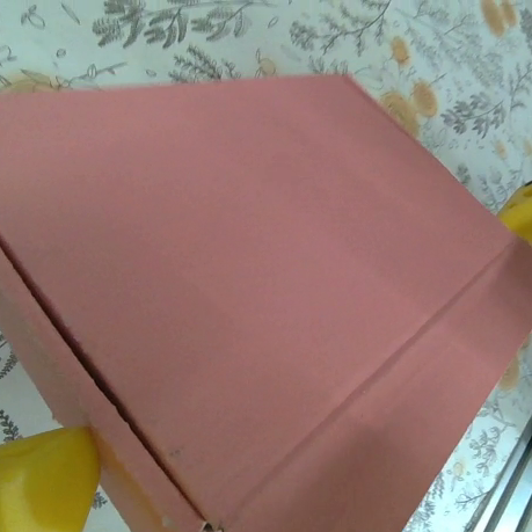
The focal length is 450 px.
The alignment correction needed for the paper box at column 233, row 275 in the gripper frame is 2.4cm left and 1.9cm up.
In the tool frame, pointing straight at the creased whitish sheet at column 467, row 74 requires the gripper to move up.
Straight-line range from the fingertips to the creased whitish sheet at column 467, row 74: 37.8cm.
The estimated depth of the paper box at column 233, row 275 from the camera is 12.3cm.
